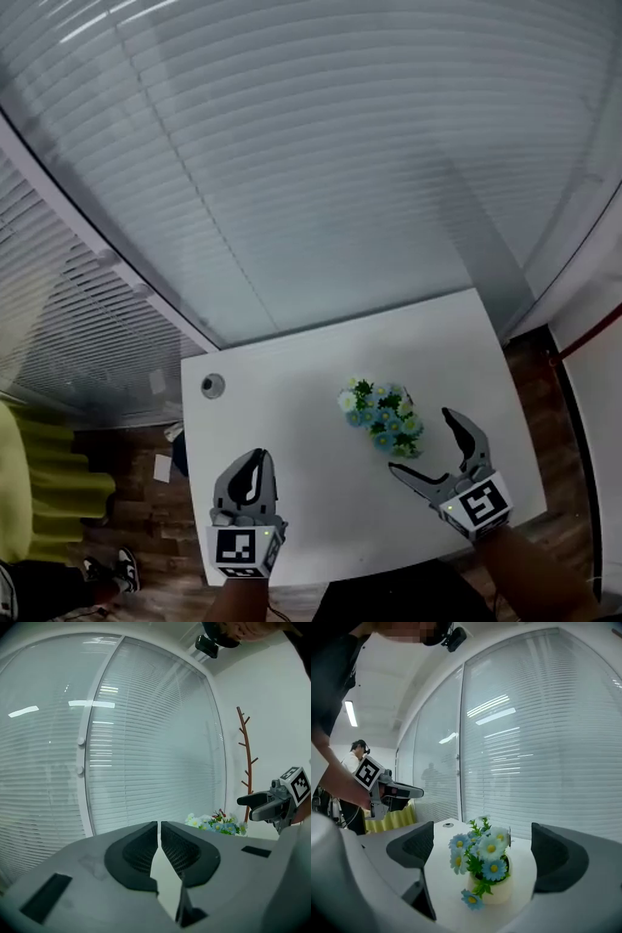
Give the depth of the spot at (488, 753) relative to the camera.
approx. 0.450 metres
Compared with the spot at (418, 801), is the spot at (437, 709) farther from the camera? Reply YES or NO.
NO
Find the depth of the spot at (471, 713).
approx. 0.525 metres
Report the depth value at the spot at (554, 797).
approx. 0.245 metres
Checking: how far is the spot at (524, 793) from my camera right now?
approx. 0.330 metres
